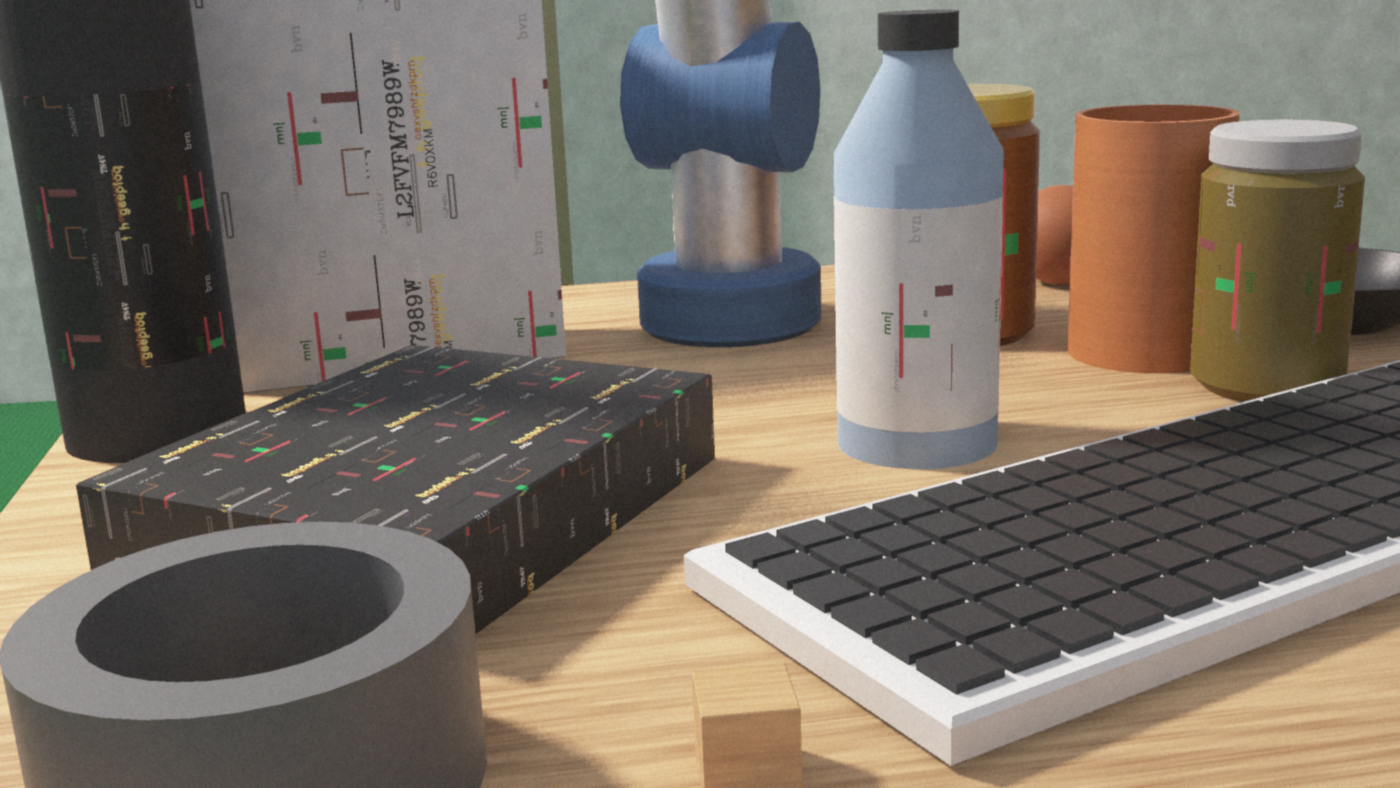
Between the jar located at (1276,256) and point (297,494), the more distant from the lens is the jar located at (1276,256).
Measured from the camera, the bottle located at (918,258) is 54.1 centimeters away.
From the jar located at (1276,256) to the box located at (429,462) it is 35.2 centimeters.
Point (659,240) is at a depth of 393.7 centimeters.
The distance from the bottle located at (918,258) to point (121,744) is 33.2 centimeters.
The camera is separated from the box located at (429,462) by 48.7 centimeters.
By my estimate, point (986,186) is 54.2 centimeters from the camera.
The distance between the lens and point (133,225) is 58.6 centimeters.
